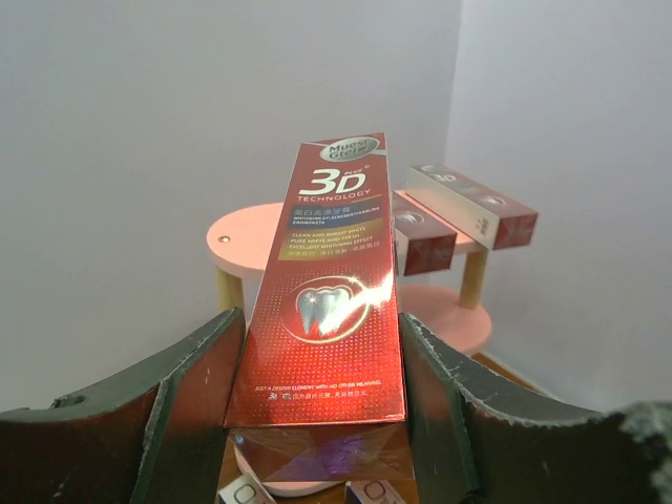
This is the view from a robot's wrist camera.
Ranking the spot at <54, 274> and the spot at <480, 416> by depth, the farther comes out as the spot at <54, 274>.
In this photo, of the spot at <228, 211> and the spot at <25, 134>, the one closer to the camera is the spot at <25, 134>.
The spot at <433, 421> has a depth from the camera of 9.4 centimeters.
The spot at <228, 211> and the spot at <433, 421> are 59.9 centimeters apart.
